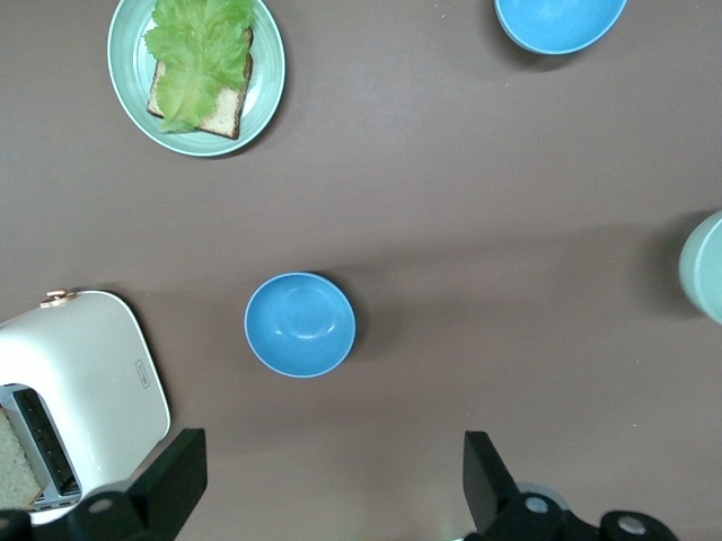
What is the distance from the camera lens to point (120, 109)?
20.81 inches

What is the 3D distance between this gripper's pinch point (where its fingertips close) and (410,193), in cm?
41.6

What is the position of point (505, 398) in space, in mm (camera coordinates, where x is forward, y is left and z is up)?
(604, -196, -171)

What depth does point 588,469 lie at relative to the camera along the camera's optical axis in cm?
62.7

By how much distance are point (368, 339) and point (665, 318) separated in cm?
39.0

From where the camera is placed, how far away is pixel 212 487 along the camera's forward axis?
66.0cm

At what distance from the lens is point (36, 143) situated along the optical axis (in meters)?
0.542

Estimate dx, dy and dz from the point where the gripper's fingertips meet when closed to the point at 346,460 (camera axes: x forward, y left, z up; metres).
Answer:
(0.474, 0.016, -0.209)

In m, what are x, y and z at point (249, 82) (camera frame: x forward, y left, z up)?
(0.509, 0.134, 0.226)

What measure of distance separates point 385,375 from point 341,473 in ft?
0.569

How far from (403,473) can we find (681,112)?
1.940ft

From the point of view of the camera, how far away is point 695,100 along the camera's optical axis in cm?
50.2

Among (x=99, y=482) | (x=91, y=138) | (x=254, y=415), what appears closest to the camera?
(x=99, y=482)

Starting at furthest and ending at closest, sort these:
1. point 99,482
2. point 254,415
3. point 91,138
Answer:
point 254,415 → point 91,138 → point 99,482

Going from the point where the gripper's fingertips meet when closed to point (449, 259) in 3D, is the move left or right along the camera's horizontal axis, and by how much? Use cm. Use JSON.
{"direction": "right", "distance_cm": 11.9}

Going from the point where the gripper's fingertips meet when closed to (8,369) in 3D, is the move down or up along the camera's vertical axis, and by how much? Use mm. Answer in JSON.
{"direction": "down", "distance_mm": 33}

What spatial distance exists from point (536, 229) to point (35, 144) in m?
0.636

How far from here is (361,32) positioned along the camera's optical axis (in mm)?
498

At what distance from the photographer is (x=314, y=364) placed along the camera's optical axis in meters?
0.562

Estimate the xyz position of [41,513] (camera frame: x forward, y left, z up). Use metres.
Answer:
(0.486, 0.361, -0.266)

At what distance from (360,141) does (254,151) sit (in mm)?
131

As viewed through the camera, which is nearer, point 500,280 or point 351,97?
point 351,97

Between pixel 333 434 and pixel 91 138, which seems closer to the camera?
pixel 91 138

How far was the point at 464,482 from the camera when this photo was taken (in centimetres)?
15.0

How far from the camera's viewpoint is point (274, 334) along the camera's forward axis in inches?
22.38

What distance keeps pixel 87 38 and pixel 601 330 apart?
73.3 centimetres
